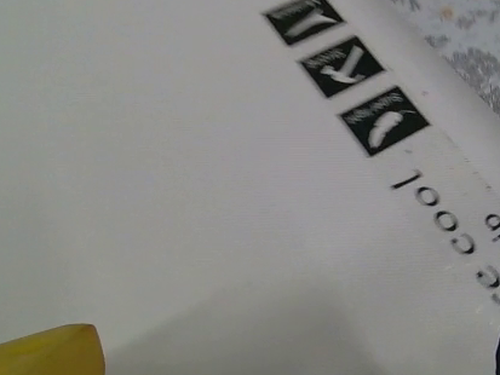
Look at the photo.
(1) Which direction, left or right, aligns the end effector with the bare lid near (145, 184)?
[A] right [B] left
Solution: [B] left
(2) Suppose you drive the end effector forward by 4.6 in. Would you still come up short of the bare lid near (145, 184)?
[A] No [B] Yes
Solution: [A] No
